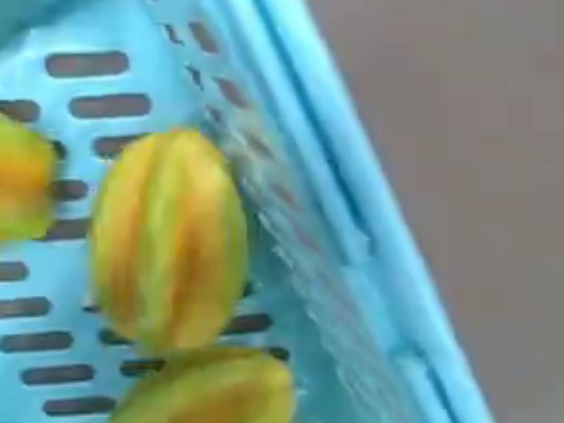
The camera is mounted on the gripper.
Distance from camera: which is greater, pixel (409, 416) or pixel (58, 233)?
Pixel (58, 233)
